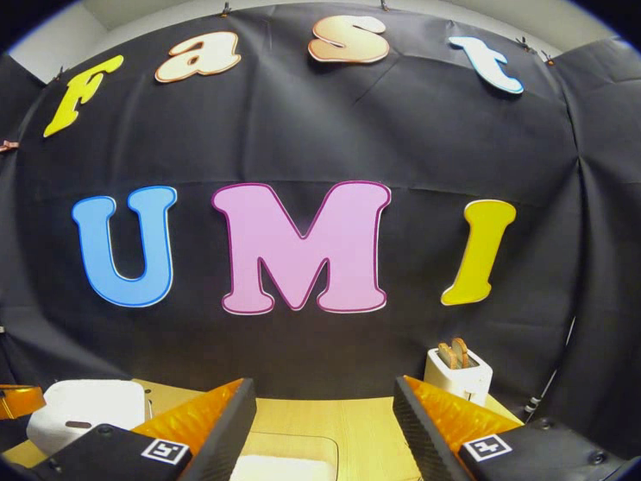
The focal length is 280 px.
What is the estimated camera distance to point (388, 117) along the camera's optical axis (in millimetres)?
556

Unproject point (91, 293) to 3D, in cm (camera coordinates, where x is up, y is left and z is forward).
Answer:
(-13.9, 60.0, 52.9)

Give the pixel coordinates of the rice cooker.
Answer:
(79,403)

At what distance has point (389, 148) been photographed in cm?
55.9

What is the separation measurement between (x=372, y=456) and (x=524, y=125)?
101.9cm

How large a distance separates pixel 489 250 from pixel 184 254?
708 millimetres

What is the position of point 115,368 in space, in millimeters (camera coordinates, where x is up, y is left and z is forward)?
(-446, 665, 614)

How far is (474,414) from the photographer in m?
0.079

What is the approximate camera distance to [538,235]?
1.937 feet

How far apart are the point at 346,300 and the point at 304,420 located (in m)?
0.376

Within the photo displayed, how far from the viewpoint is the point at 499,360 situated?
1.998 ft

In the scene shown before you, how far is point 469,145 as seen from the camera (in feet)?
1.855

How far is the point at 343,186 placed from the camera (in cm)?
54.9

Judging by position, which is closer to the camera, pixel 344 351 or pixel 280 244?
pixel 280 244

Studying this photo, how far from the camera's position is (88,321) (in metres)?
0.551

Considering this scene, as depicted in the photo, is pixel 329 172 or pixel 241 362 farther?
pixel 241 362

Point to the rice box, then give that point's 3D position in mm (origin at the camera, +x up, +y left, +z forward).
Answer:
(284,471), at (-487, 67, 342)

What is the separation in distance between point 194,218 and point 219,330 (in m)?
0.296

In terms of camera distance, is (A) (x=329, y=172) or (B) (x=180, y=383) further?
(B) (x=180, y=383)

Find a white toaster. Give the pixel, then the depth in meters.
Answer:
[456, 375], 0.496 meters
